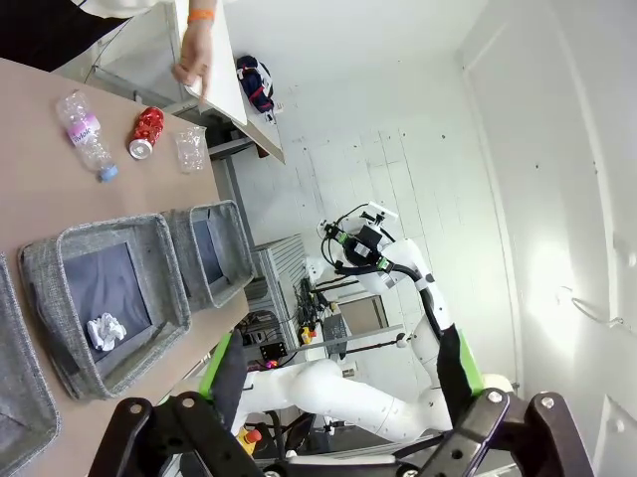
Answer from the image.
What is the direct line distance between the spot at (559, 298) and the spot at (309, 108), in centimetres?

Around 280.7 centimetres

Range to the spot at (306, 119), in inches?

Around 130.6 inches

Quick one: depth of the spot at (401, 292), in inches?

Around 136.6 inches

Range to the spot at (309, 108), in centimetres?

Around 329.8 centimetres

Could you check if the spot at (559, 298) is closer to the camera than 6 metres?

Yes

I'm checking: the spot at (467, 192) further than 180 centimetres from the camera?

Yes

